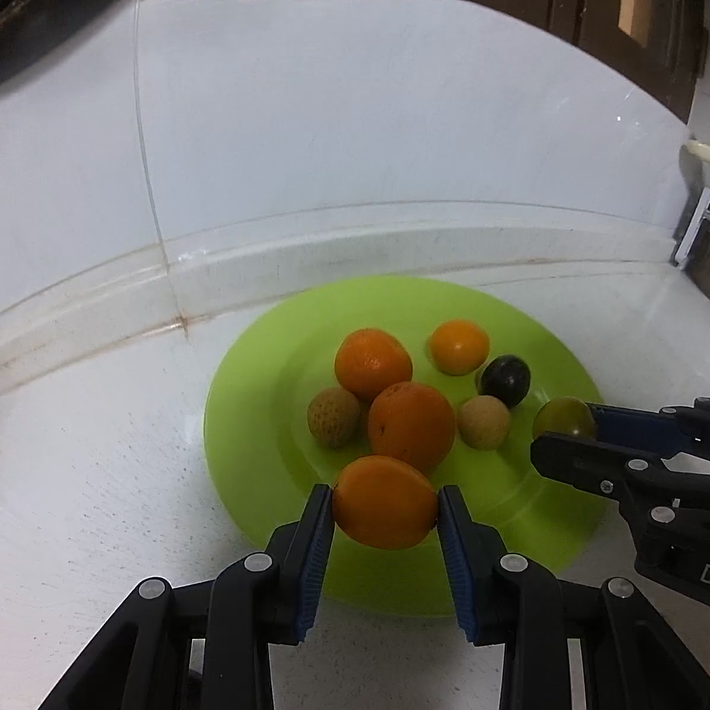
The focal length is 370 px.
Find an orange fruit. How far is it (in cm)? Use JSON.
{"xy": [385, 502], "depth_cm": 10.6}
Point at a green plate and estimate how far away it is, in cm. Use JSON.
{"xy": [568, 368], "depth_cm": 20.9}
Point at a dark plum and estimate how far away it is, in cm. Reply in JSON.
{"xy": [504, 381], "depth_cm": 18.7}
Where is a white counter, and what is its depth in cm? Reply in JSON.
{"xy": [93, 504], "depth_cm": 14.2}
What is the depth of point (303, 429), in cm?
17.9
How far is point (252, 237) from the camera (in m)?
0.229
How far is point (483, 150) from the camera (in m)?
0.243
